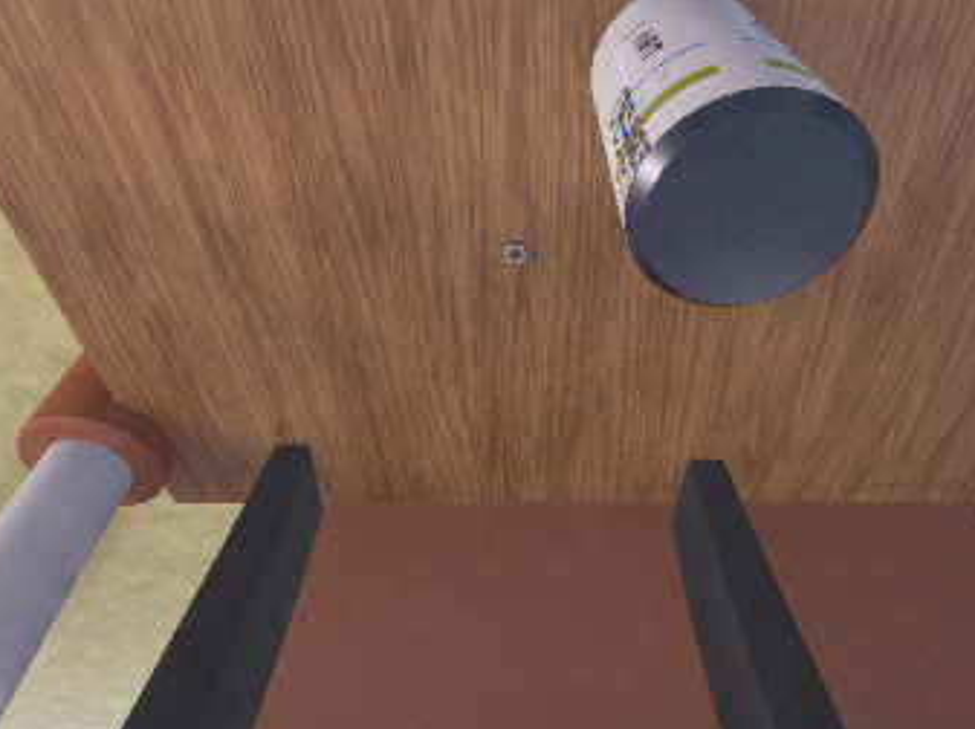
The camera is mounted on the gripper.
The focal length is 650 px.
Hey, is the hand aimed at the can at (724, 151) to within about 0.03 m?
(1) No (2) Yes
(1)

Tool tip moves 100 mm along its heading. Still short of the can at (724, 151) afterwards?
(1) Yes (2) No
(2)

